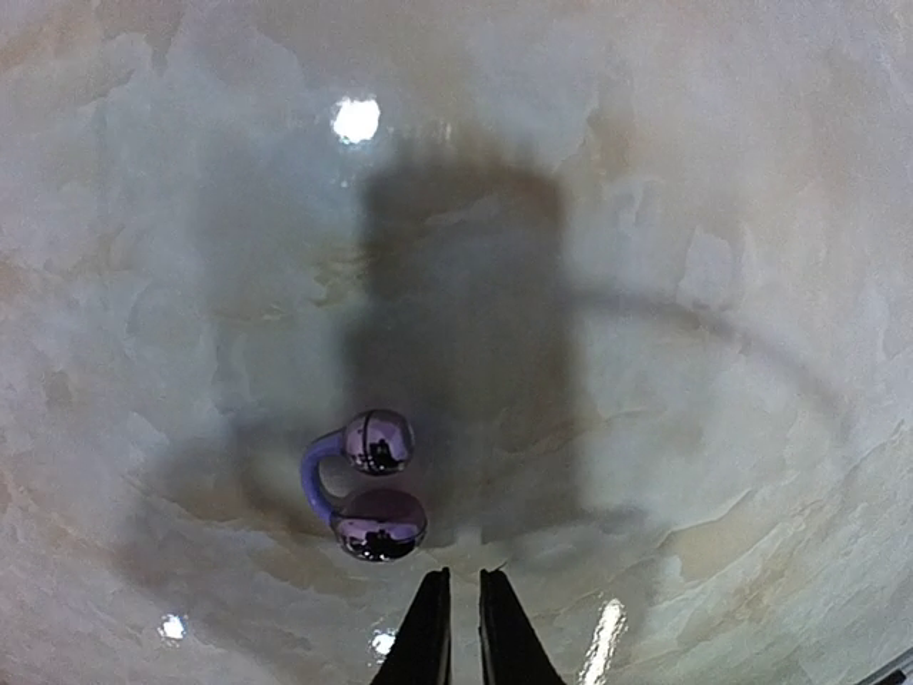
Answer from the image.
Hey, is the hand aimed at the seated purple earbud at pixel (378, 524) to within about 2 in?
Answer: yes
